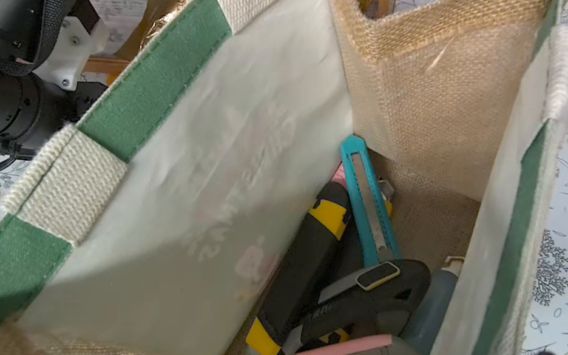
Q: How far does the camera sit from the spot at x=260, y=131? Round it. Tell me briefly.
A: About 28 centimetres from the camera.
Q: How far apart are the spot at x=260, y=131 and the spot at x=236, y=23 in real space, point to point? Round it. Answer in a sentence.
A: It comes to 8 centimetres.
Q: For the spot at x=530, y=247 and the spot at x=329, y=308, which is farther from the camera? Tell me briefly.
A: The spot at x=329, y=308.
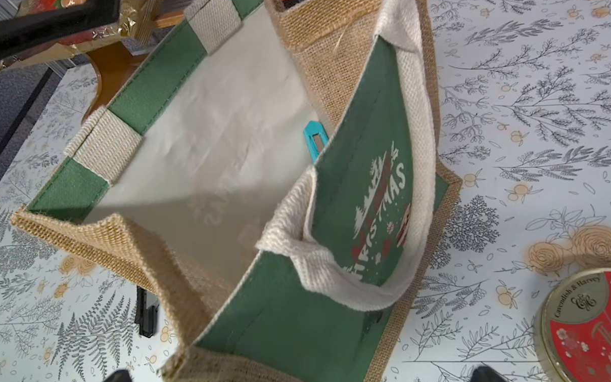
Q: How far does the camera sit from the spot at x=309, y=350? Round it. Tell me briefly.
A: About 20 centimetres from the camera.
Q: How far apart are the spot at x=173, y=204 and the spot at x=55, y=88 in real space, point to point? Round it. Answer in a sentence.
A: It comes to 82 centimetres.
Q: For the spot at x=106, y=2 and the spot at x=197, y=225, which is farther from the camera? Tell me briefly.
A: The spot at x=197, y=225.
